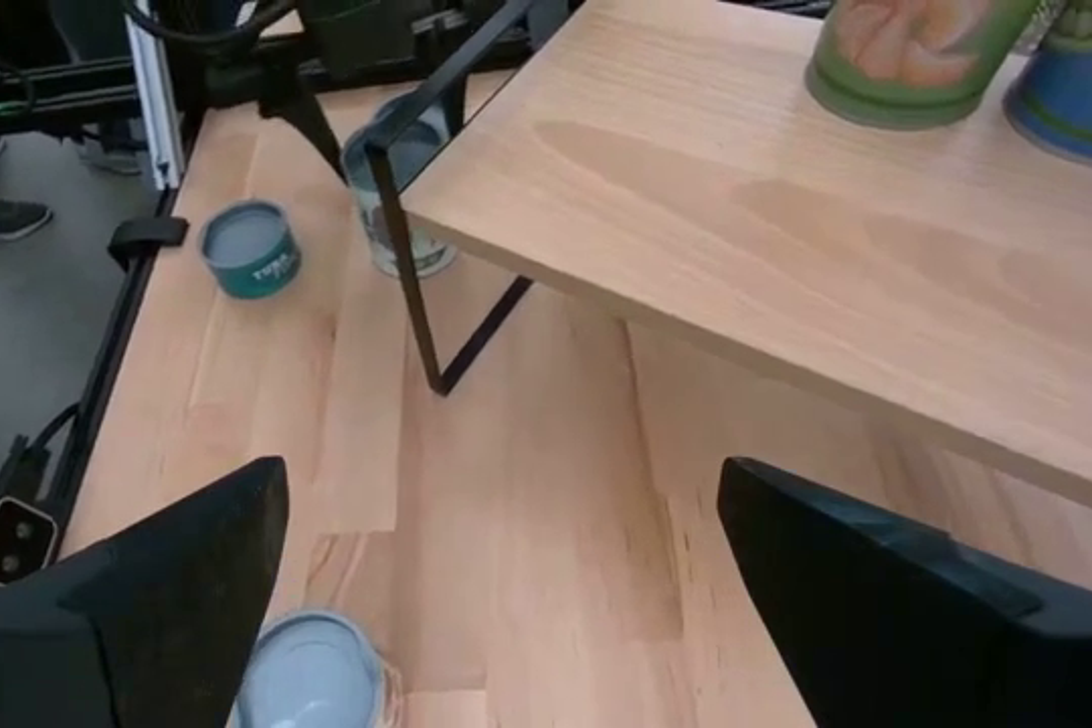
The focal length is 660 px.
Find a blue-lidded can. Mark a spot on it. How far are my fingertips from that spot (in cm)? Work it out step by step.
Where the fingertips would meet: pixel (515, 479), depth: about 10.9 cm
Blue-lidded can: pixel (247, 245), depth: about 44.4 cm
Ahead = object depth - fingertip depth = 44.4 - 10.9 = 33.5 cm
Right of the fingertips: about -14.9 cm
Down from the fingertips: about -10.2 cm
Distance = sqrt(ahead^2 + right^2 + down^2) = sqrt(33.5^2 + (-14.9)^2 + (-10.2)^2) = 38.1 cm
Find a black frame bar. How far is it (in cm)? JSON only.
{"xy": [441, 89], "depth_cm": 25.5}
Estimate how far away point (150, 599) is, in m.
0.066
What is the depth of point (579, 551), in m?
0.328
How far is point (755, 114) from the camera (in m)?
0.275
